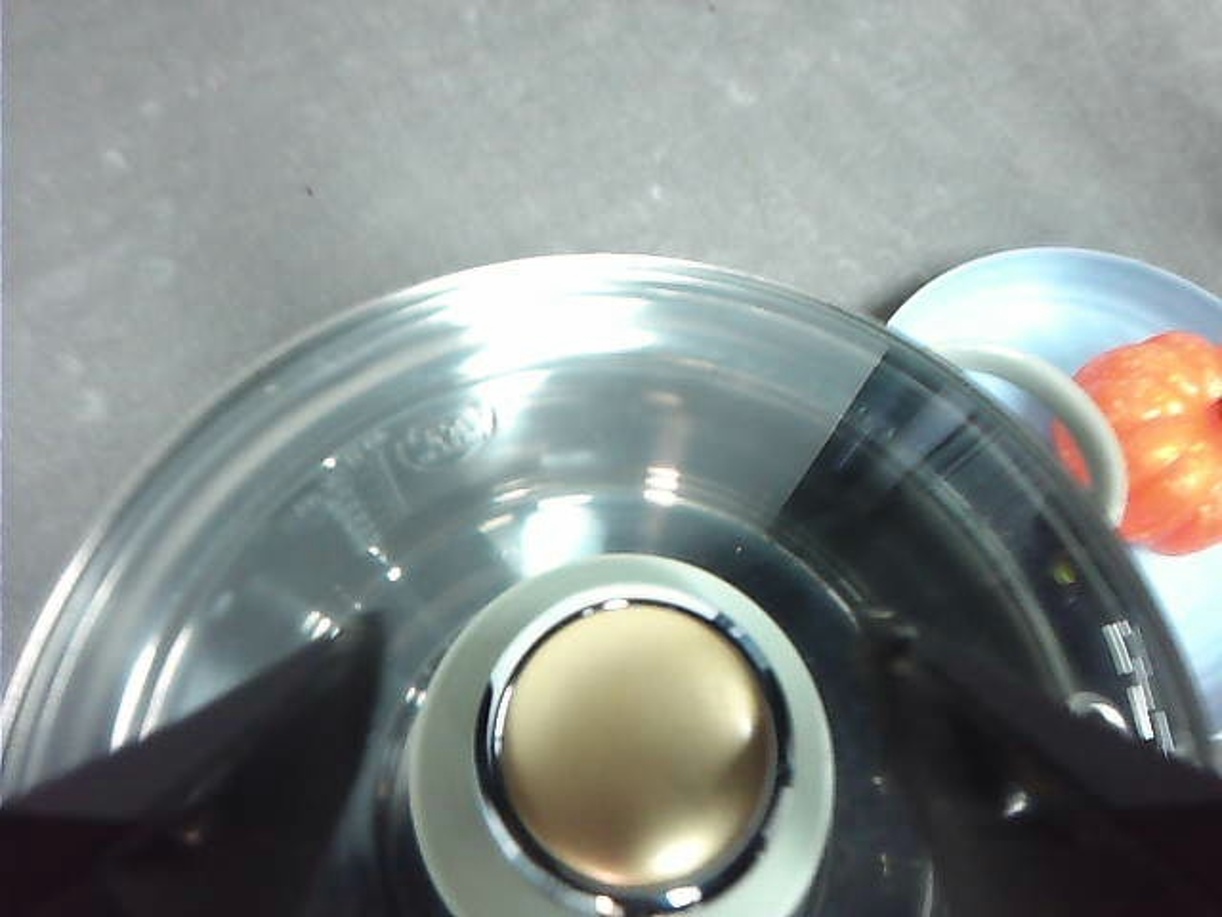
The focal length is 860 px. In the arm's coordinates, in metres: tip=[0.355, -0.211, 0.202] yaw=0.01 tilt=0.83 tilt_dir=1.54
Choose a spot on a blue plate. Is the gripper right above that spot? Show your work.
Blue plate: at (1058, 304)
Going straight down, the gripper lands at: (624, 634)
Error right in the picture: about 0.199 m
Error up in the picture: about 0.198 m
Picture right, in the arm's axes = (cos(yaw), sin(yaw)) = (cos(0.01), sin(0.01)) = (1.000, 0.010)
Picture up, in the arm's axes = (-sin(yaw), cos(yaw)) = (-0.010, 1.000)
Move = error right * picture right + error up * picture up = 0.199 * (1.000, 0.010) + 0.198 * (-0.010, 1.000) = (0.197, 0.200) m
Target = tip + move = (0.355, -0.211) + (0.197, 0.200) = (0.552, -0.011) m
Length of the move = sqrt(0.197^2 + 0.200^2) = 0.281 m
Lined up (within 0.02 m)? 0.281 >= 0.02, so no
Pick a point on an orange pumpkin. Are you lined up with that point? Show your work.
Orange pumpkin: at (1156, 386)
Going straight down, the gripper lands at: (624, 634)
Error right in the picture: about 0.198 m
Error up in the picture: about 0.130 m
Picture right, in the arm's axes = (cos(yaw), sin(yaw)) = (cos(0.01), sin(0.01)) = (1.000, 0.010)
Picture up, in the arm's axes = (-sin(yaw), cos(yaw)) = (-0.010, 1.000)
Move = error right * picture right + error up * picture up = 0.198 * (1.000, 0.010) + 0.130 * (-0.010, 1.000) = (0.197, 0.132) m
Target = tip + move = (0.355, -0.211) + (0.197, 0.132) = (0.552, -0.079) m
Length of the move = sqrt(0.197^2 + 0.132^2) = 0.237 m
Lined up (within 0.02 m)? 0.237 >= 0.02, so no
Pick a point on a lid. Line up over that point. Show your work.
Lid: at (440, 467)
Going straight down, the gripper lands at: (624, 634)
Error right in the picture: about -0.044 m
Error up in the picture: about 0.063 m
Picture right, in the arm's axes = (cos(yaw), sin(yaw)) = (cos(0.01), sin(0.01)) = (1.000, 0.010)
Picture up, in the arm's axes = (-sin(yaw), cos(yaw)) = (-0.010, 1.000)
Move = error right * picture right + error up * picture up = -0.044 * (1.000, 0.010) + 0.063 * (-0.010, 1.000) = (-0.045, 0.063) m
Target = tip + move = (0.355, -0.211) + (-0.045, 0.063) = (0.310, -0.148) m
Length of the move = sqrt((-0.045)^2 + 0.063^2) = 0.077 m
Lined up to begin with (within 0.02 m)? 0.077 >= 0.02, so no
